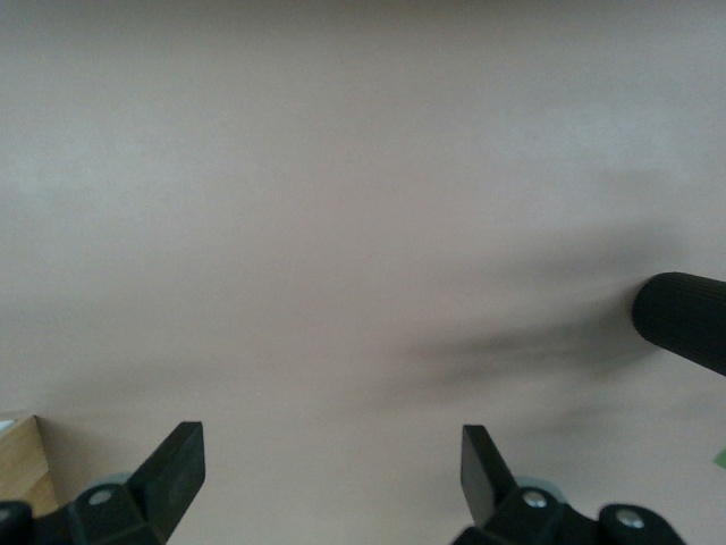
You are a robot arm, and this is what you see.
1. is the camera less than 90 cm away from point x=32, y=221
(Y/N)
Y
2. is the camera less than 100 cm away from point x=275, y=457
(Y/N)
Y
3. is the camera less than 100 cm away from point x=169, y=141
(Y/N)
Y
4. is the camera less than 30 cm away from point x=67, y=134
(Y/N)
N
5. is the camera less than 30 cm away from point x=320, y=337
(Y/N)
N
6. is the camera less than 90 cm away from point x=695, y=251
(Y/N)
Y
